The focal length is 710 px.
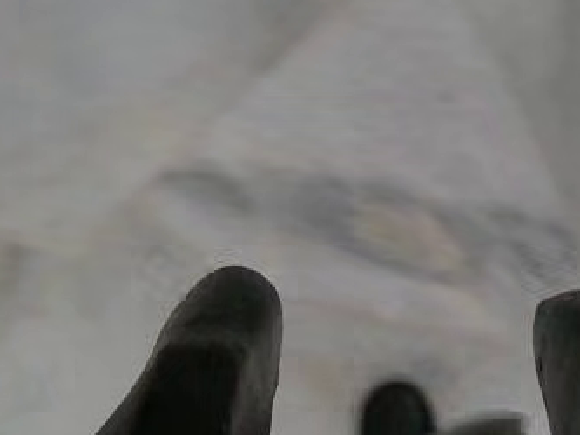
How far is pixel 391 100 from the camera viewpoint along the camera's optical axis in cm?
64.1

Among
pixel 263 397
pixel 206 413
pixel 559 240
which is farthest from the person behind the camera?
pixel 559 240

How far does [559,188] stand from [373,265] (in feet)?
0.595

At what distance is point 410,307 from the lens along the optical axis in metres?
0.618

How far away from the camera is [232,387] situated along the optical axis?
69mm

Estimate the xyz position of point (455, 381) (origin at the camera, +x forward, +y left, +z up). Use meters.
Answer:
(0.606, -0.146, -0.146)

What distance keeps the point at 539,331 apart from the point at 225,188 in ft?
1.823

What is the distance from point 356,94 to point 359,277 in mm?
165

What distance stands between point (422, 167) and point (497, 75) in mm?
109

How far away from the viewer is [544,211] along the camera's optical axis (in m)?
0.617

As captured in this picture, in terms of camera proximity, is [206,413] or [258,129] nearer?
[206,413]

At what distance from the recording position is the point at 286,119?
0.649m

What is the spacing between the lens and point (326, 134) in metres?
0.643

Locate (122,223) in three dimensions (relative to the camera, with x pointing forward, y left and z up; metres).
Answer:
(0.654, 0.149, -0.007)

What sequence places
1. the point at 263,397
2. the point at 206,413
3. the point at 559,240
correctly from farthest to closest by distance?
the point at 559,240 > the point at 263,397 > the point at 206,413

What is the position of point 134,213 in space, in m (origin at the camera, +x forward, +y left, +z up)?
(0.654, 0.138, 0.002)

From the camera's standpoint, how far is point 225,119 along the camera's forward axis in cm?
65.7

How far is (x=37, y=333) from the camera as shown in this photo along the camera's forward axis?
0.649 m

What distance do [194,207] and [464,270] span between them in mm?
248

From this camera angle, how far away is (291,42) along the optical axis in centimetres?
65.9

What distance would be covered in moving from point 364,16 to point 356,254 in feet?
0.714

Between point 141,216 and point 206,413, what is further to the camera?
point 141,216

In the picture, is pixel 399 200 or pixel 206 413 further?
pixel 399 200
